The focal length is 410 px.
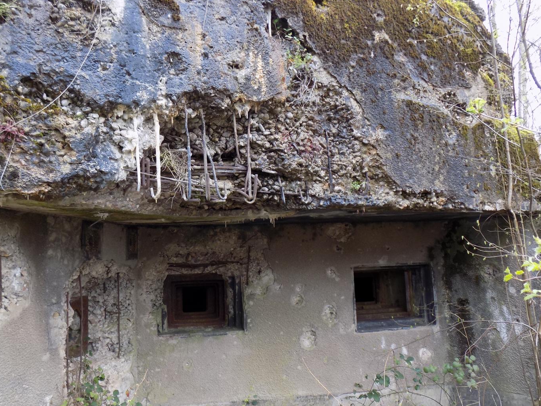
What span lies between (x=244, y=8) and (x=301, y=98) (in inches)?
26.1

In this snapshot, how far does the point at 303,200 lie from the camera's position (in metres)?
2.77

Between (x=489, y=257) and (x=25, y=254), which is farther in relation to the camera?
(x=489, y=257)

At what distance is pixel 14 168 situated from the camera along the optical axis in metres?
1.84

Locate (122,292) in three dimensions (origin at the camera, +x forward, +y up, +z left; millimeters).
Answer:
(3544, -785, 1298)

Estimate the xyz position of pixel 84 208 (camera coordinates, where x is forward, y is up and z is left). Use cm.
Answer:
(228, -3, 106)

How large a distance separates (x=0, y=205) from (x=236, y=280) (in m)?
2.23

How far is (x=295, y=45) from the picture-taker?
9.12 feet

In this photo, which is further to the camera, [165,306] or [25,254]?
[165,306]

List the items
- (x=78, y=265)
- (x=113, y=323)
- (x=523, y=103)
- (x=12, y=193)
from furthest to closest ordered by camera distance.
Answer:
1. (x=523, y=103)
2. (x=113, y=323)
3. (x=78, y=265)
4. (x=12, y=193)

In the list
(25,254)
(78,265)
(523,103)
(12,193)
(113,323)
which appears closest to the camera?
(12,193)

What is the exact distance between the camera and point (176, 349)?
142 inches

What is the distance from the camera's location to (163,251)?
3.74 m

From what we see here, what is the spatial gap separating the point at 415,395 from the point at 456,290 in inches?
42.9

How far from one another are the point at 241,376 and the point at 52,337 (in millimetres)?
1725

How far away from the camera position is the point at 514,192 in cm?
352

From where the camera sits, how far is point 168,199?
255 cm

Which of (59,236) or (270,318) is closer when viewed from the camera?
(59,236)

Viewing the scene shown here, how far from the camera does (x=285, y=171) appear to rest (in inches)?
107

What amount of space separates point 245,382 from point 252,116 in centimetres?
240

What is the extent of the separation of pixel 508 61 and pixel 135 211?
11.0 feet

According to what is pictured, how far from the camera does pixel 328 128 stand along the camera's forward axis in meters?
2.89

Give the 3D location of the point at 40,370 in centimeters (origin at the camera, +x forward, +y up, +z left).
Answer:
(248, -104, 143)
